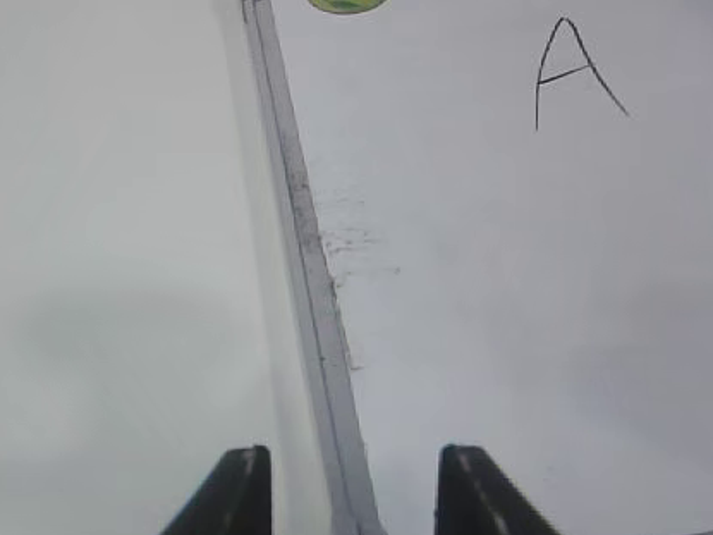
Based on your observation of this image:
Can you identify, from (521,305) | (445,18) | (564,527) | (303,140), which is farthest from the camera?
(445,18)

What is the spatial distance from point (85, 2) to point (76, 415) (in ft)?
1.08

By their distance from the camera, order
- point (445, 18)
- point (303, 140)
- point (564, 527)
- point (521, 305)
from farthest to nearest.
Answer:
point (445, 18) > point (303, 140) > point (521, 305) > point (564, 527)

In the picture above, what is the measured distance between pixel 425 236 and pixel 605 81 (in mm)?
159

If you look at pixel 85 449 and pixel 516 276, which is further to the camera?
pixel 516 276

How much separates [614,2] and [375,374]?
0.31m

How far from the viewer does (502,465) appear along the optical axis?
13.56 inches

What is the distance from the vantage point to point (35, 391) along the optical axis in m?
0.38

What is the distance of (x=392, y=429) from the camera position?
14.06 inches

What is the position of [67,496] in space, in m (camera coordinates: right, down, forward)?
(-0.119, 0.094, 0.345)

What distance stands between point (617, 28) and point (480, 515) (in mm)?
488

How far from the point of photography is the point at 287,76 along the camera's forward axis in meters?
0.51

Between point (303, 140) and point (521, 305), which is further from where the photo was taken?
point (303, 140)

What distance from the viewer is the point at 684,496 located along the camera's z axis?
335 mm

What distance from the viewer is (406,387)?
1.215ft

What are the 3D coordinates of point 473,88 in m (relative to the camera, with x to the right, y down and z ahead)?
(0.068, -0.104, 0.497)

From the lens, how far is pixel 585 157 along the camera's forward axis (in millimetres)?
458

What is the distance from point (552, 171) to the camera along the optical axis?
1.484 ft

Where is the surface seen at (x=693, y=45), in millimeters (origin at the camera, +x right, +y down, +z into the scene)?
(200, -131, 514)

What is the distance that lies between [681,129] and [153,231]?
0.29 m

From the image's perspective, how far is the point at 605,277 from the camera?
406mm

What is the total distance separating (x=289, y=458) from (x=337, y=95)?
9.11 inches

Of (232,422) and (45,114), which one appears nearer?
(232,422)
